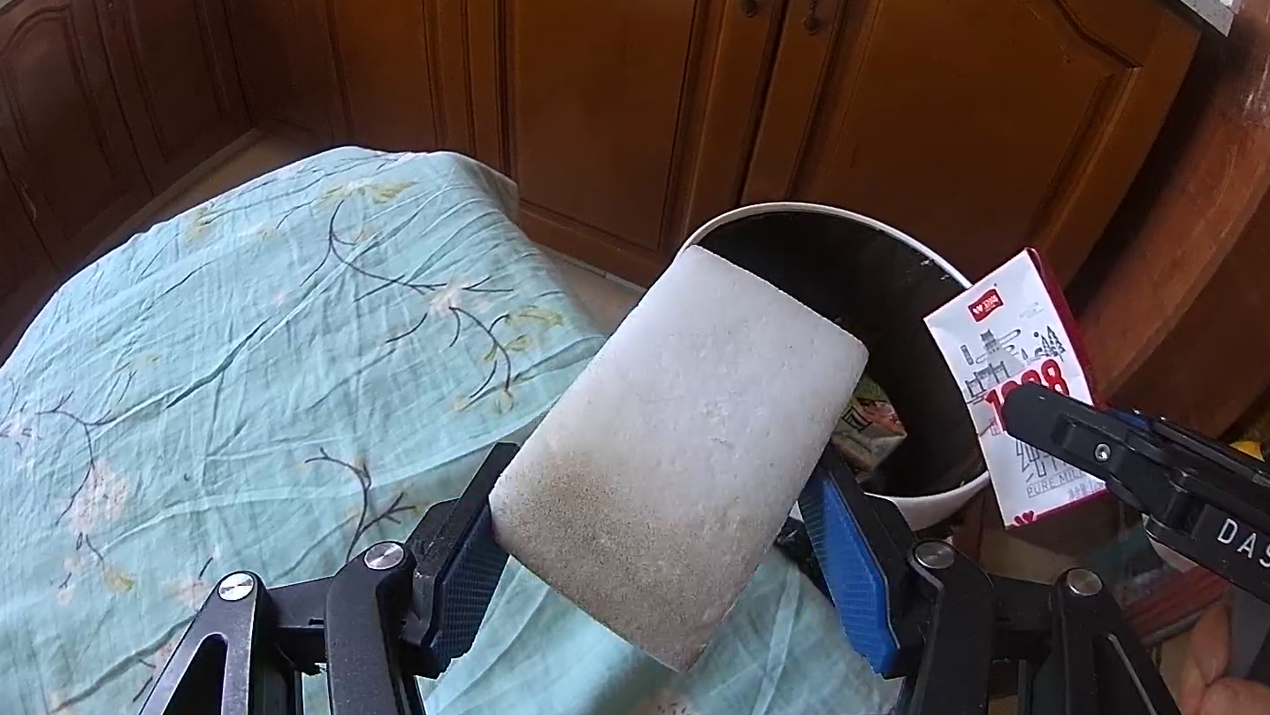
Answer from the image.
In the image, the teal floral cloth at [303, 362] is, relative to the round bin at [849, 266], on the left.
The way the white foam block at [652, 489] must go, vertically in the frame, to land at the round bin at [849, 266] is up.
the depth move for the white foam block at [652, 489] to reach the teal floral cloth at [303, 362], relative to the camera, is farther
The round bin at [849, 266], as compared with the white foam block at [652, 489], is found further to the right in the image.
Judged by distance to the camera, the round bin at [849, 266] versus the white foam block at [652, 489] is farther.
